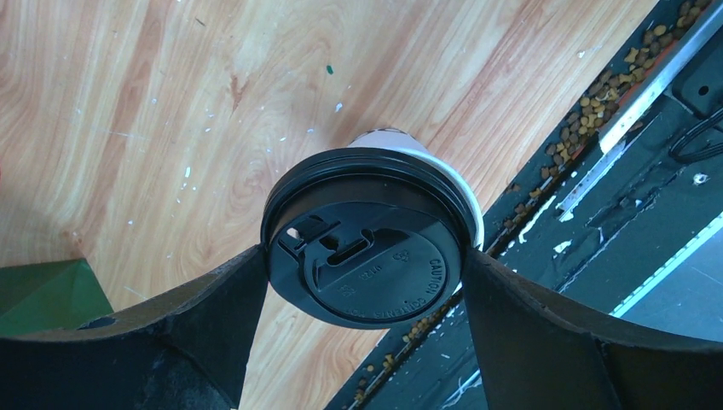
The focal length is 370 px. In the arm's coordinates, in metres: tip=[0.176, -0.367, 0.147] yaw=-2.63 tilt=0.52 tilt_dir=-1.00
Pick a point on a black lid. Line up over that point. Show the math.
Black lid: pixel (367, 256)
Going straight down, the gripper lands at: (364, 251)
Offset right in the picture ≈ 0.001 m
Offset up in the picture ≈ 0.002 m
Picture right, in the arm's axes = (cos(yaw), sin(yaw)) = (cos(-2.63), sin(-2.63)) = (-0.872, -0.490)
Picture up, in the arm's axes = (-sin(yaw), cos(yaw)) = (0.490, -0.872)
Move = offset right × picture right + offset up × picture up = 0.001 × (-0.872, -0.490) + 0.002 × (0.490, -0.872) = (0.000, -0.002) m
New position = tip + move = (0.176, -0.367) + (0.000, -0.002) = (0.176, -0.369) m
Distance to move = √(0.000² + (-0.002)²) = 0.002 m
Lined up before moving (within 0.02 m)? 0.002 < 0.02, so yes
